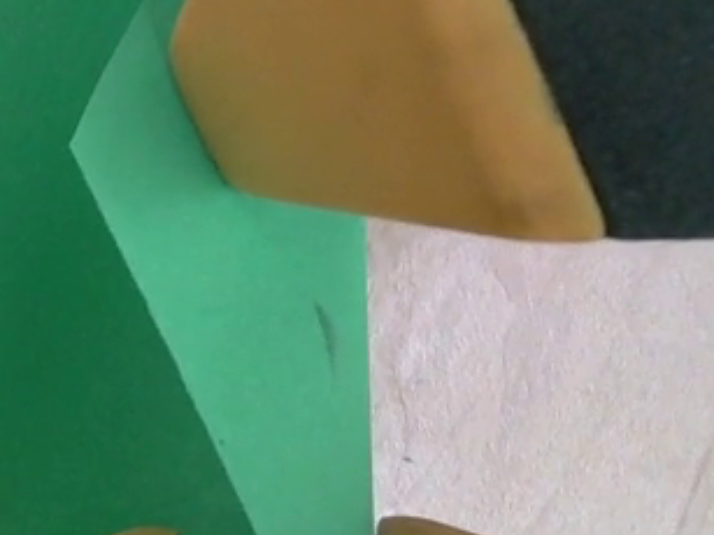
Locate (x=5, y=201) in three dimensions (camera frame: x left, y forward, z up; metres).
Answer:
(0.039, 0.097, 0.007)

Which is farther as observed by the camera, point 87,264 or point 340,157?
point 87,264

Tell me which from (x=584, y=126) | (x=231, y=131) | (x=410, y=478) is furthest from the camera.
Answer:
(x=410, y=478)

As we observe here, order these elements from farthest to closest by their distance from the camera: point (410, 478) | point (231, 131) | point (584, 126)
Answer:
point (410, 478) > point (231, 131) > point (584, 126)

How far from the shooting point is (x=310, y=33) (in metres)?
0.063

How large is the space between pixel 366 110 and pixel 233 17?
0.053 ft

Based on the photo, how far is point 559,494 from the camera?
149 mm

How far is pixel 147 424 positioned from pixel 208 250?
22mm

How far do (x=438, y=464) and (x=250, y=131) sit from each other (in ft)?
0.233

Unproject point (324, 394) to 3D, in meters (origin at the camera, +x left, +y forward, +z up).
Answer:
(0.004, 0.095, -0.013)

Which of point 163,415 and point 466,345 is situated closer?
point 163,415

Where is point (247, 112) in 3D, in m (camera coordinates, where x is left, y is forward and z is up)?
(0.009, 0.077, 0.013)

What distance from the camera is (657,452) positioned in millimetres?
168

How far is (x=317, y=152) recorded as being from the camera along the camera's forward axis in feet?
0.232

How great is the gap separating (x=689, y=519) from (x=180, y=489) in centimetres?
11.0

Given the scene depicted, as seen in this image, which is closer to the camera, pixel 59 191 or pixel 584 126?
pixel 584 126

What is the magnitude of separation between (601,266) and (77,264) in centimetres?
10.3

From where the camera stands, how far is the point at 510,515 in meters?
0.141

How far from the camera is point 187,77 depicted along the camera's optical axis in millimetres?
84

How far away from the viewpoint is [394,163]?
0.063 m

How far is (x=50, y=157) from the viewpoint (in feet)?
0.332

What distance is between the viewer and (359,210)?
7.1 cm

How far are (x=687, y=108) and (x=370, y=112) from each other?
2.1 cm
